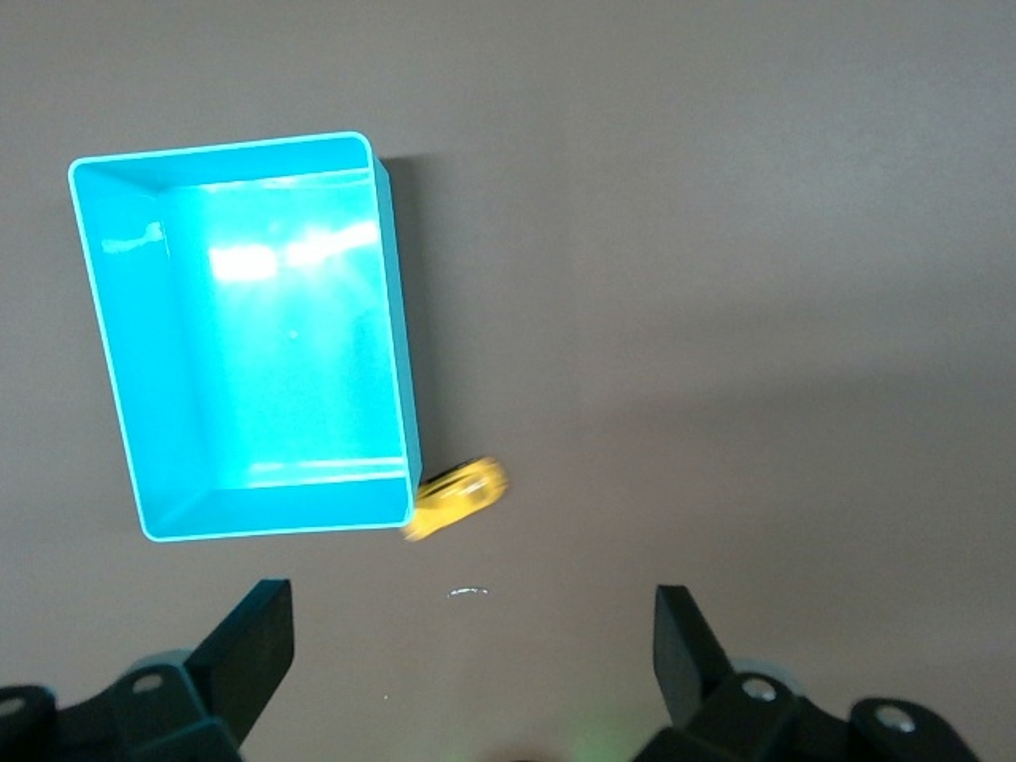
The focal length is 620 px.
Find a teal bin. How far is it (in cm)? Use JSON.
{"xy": [242, 261], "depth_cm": 58.2}
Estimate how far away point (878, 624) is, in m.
0.639
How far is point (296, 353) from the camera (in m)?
0.598
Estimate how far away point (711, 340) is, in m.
0.584
